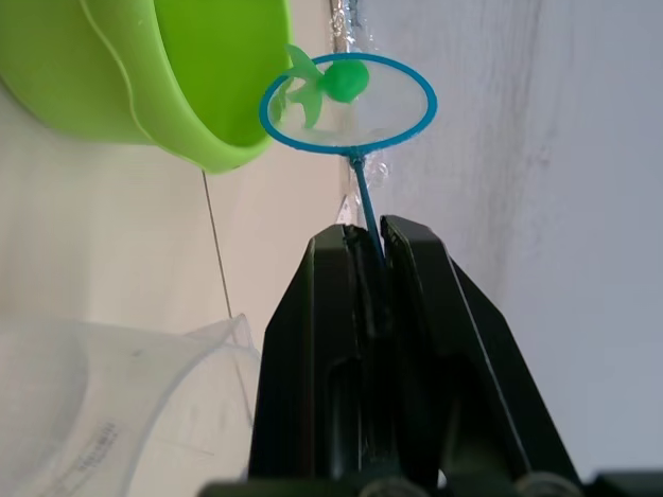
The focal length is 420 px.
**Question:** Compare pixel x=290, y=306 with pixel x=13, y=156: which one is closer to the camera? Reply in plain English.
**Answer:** When pixel x=290, y=306 and pixel x=13, y=156 are compared by distance to the camera, the closer is pixel x=290, y=306.

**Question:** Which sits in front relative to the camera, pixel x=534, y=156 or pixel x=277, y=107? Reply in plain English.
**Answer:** Between pixel x=534, y=156 and pixel x=277, y=107, the one that comes first in depth is pixel x=277, y=107.

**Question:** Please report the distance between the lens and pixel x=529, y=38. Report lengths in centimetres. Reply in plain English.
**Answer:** The distance between the lens and pixel x=529, y=38 is 57.1 cm.

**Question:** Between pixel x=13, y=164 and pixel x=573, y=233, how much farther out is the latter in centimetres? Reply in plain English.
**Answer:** The additional distance from the camera to pixel x=573, y=233, beyond pixel x=13, y=164, is 47.6 cm.

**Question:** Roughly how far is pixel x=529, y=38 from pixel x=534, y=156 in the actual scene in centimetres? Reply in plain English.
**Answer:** The Euclidean distance from pixel x=529, y=38 to pixel x=534, y=156 measures 16.7 cm.

